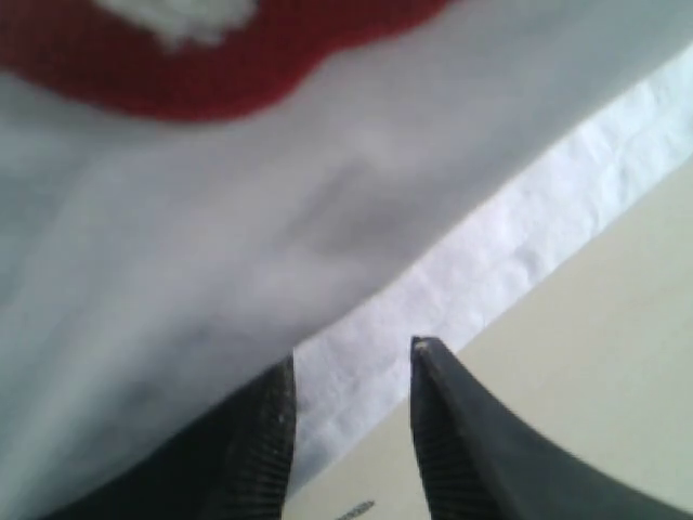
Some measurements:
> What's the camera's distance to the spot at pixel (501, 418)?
Roughly 0.082 m.
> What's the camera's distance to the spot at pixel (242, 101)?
Roughly 0.145 m.
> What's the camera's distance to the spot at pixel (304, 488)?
Roughly 0.126 m.
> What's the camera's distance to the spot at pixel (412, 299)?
Roughly 0.151 m.
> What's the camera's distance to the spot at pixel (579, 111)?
Roughly 0.186 m.
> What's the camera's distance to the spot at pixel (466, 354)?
Roughly 0.146 m.
